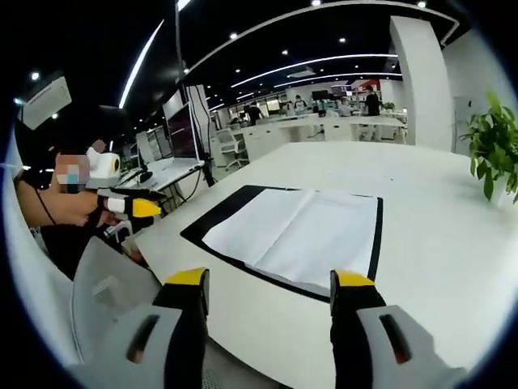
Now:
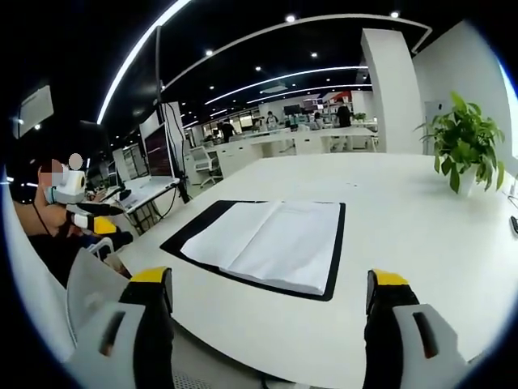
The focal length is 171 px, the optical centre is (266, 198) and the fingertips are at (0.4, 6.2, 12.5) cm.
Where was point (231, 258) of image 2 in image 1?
[260, 254]
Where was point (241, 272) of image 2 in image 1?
[270, 271]
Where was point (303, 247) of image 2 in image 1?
[340, 246]
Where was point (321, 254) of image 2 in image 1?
[359, 255]
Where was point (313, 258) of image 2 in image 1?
[351, 259]
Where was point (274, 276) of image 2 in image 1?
[308, 279]
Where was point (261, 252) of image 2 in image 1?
[294, 248]
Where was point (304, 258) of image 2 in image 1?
[341, 259]
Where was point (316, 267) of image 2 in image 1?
[354, 270]
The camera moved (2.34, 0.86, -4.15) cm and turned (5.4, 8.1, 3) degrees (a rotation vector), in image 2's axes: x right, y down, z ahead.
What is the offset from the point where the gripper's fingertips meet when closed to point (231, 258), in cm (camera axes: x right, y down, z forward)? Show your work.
Same point in image 1: (260, 254)
Lens distortion: too large to triangulate
Depth by eye ≈ 34.2 cm
Right of the camera ≈ -7.3 cm
Down from the camera ≈ 12.8 cm
Offset = (right, down, depth) − fingertips = (-7.3, 12.8, 34.2) − (0.4, 6.2, 12.5) = (-7.7, 6.6, 21.7) cm
Between the fingers? no
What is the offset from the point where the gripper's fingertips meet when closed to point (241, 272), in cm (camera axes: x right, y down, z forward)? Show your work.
Same point in image 1: (270, 271)
Lens distortion: too large to triangulate
Depth by eye ≈ 29.9 cm
Right of the camera ≈ -4.6 cm
Down from the camera ≈ 13.9 cm
Offset = (right, down, depth) − fingertips = (-4.6, 13.9, 29.9) − (0.4, 6.2, 12.5) = (-5.0, 7.7, 17.4) cm
Between the fingers? no
